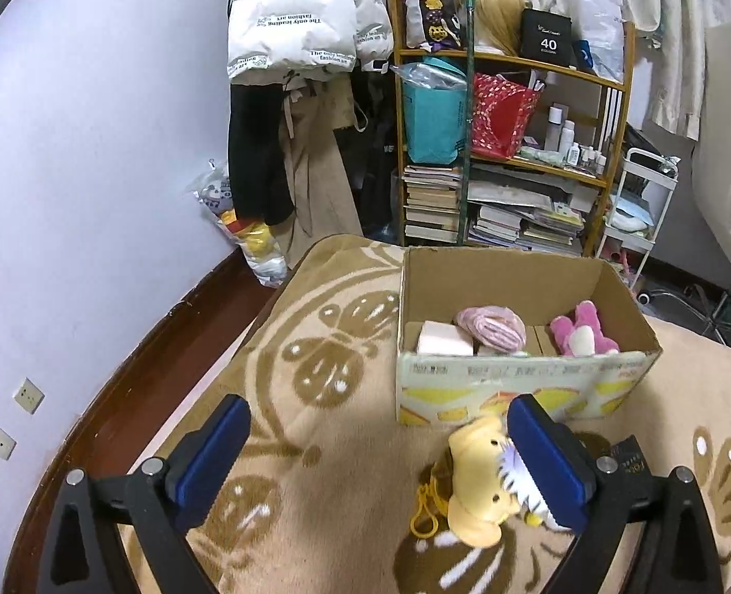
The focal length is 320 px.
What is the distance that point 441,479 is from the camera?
0.216 meters

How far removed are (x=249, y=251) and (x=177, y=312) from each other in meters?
0.346

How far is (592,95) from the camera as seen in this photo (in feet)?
2.407

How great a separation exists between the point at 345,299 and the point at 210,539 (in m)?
0.352

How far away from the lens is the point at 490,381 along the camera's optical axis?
22.6cm

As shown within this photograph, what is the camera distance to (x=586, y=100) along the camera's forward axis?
2.500 ft

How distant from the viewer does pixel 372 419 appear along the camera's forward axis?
299 millimetres

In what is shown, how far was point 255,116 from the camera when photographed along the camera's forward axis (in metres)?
0.751

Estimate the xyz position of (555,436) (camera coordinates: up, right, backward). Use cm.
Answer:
(-4.0, 5.4, -7.4)

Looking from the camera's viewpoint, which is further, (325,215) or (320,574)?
(325,215)

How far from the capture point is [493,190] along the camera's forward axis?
0.947 metres

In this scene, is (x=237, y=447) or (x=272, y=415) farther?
(x=272, y=415)

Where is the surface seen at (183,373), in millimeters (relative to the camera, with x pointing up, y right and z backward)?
(-251, -613, -928)

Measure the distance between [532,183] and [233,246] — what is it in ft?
3.695

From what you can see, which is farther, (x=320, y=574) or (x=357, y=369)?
(x=357, y=369)

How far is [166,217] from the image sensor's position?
0.873 metres

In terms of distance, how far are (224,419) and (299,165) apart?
971mm

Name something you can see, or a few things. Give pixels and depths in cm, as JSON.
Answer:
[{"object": "pale pink block", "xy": [444, 339], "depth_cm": 29.4}, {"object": "cluttered bookshelf", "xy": [531, 165], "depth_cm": 80.9}, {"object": "pink plush rabbit", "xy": [584, 329], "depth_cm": 29.1}, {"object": "yellow plush", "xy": [480, 482], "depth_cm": 20.3}, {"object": "open cardboard box", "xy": [519, 384], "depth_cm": 22.5}]
